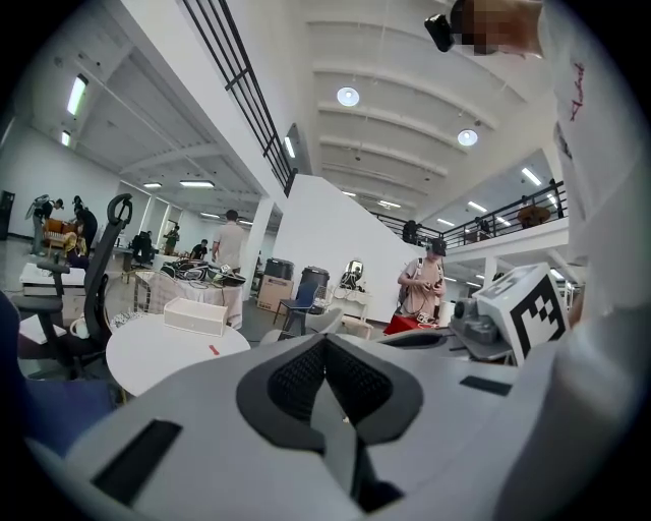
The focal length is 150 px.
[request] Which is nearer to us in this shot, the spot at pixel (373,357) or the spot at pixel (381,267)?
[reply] The spot at pixel (373,357)
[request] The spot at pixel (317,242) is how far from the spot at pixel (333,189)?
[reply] 5.2 ft
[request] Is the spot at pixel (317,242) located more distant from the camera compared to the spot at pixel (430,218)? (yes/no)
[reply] No
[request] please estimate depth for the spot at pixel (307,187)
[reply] 13.5 ft
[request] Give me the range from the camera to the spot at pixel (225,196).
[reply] 13.2 ft
